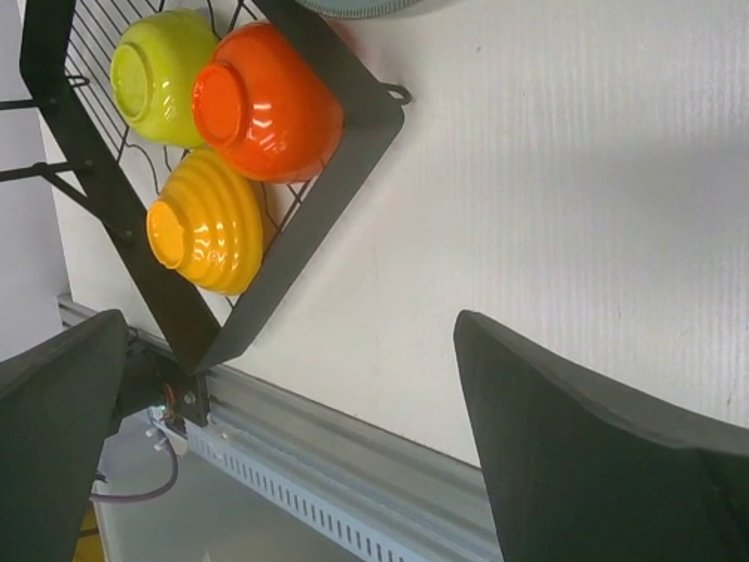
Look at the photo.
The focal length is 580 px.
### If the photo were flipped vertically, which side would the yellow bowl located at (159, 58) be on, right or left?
Left.

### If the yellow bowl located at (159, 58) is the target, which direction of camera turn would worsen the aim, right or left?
Right.

